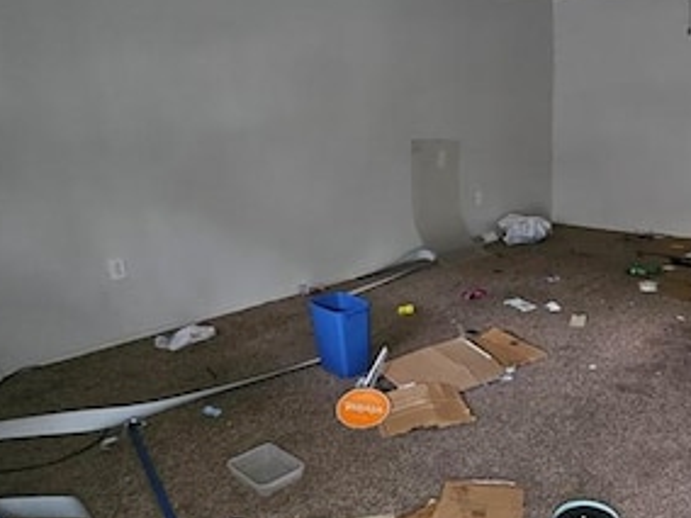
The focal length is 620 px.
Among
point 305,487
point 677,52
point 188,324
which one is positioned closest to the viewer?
point 305,487

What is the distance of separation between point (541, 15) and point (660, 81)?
1301 mm

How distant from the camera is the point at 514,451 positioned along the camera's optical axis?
7.54 ft

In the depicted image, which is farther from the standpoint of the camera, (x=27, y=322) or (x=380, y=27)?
(x=380, y=27)

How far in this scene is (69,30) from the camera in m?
3.51

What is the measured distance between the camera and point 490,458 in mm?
2280

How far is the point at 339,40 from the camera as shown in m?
4.35

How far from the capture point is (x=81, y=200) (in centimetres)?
367

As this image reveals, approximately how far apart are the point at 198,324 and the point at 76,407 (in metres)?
0.95

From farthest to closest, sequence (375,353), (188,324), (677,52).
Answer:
(677,52) → (188,324) → (375,353)

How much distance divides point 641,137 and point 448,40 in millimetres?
1978

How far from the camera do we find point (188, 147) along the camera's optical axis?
3.92 meters

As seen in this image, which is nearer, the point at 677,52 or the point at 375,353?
the point at 375,353

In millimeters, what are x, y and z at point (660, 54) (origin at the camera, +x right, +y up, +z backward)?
(2774, 1815, -4947)

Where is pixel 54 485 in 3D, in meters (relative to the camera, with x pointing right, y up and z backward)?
(-0.98, -0.82, -2.59)

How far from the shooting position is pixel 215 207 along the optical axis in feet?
13.3

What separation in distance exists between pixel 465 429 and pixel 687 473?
879 mm

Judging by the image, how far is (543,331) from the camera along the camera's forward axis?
133 inches

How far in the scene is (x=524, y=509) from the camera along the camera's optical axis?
197 centimetres

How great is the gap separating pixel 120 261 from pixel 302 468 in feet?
6.23

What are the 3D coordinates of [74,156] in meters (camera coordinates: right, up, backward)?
(-1.28, 0.52, -3.62)

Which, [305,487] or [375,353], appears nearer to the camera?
[305,487]

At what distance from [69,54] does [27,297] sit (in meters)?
1.22
